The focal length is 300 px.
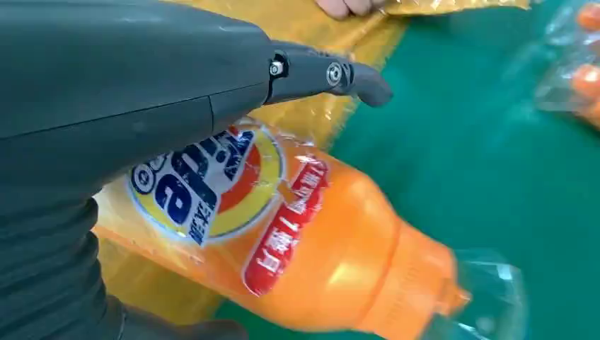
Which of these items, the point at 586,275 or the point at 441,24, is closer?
the point at 586,275

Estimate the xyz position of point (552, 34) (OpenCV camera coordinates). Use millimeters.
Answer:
(210, -116, 254)

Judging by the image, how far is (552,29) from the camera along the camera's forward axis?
257 mm

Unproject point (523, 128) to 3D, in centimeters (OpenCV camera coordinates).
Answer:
(15.1, -3.0, 20.8)

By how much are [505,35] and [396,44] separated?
97mm

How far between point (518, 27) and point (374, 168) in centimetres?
19.9

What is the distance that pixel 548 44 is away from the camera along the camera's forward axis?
0.816 feet

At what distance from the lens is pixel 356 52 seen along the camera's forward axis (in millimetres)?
241

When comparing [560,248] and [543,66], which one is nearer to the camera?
[560,248]

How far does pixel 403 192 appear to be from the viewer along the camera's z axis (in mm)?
184

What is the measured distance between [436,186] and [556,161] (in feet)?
0.282

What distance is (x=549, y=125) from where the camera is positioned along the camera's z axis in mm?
211

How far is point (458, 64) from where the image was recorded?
236mm

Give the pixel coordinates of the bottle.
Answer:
(319, 255)

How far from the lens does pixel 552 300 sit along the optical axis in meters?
0.157

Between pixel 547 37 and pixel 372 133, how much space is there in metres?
0.189

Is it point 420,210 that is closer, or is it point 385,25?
point 420,210

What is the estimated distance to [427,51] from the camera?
0.242 meters
